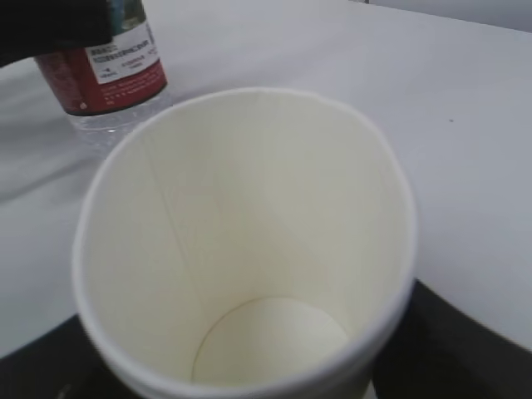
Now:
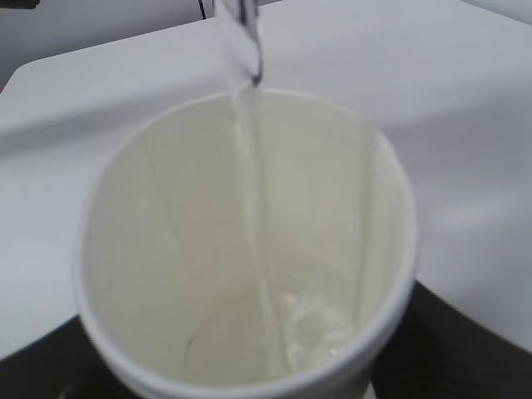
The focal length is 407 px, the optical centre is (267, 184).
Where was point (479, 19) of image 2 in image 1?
out of view
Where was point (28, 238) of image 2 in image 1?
out of view
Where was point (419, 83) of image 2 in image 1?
[214, 36]
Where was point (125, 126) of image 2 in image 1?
out of view
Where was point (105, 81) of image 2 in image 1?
out of view
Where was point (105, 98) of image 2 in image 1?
out of view
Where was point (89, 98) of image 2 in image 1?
out of view
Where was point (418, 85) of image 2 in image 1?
[214, 38]
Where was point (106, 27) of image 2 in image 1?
out of view
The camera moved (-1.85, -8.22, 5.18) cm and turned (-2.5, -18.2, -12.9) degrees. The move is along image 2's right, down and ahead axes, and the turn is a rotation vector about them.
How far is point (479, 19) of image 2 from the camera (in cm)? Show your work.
Match in image 1: out of view, so can't triangulate
Estimated depth ≈ 49.0 cm
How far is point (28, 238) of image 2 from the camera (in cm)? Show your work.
Match in image 1: out of view, so can't triangulate
Estimated depth ≈ 30.0 cm
